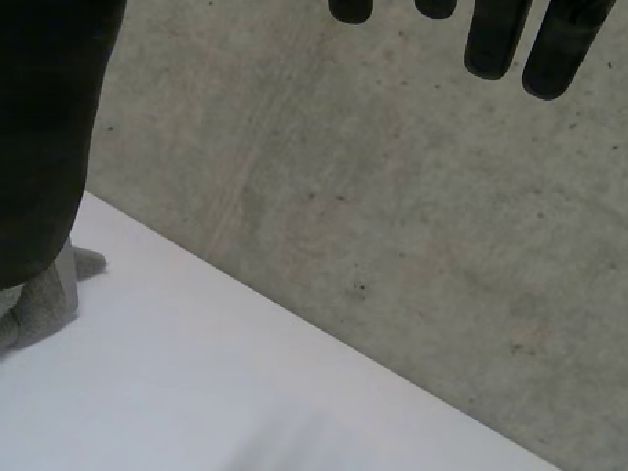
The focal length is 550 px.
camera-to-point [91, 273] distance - 0.609 m
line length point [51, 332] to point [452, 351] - 0.453 m
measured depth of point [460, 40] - 0.624 m
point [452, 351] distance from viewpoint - 0.682 m
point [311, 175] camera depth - 0.701 m
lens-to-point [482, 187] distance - 0.642 m
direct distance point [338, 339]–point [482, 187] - 0.269 m
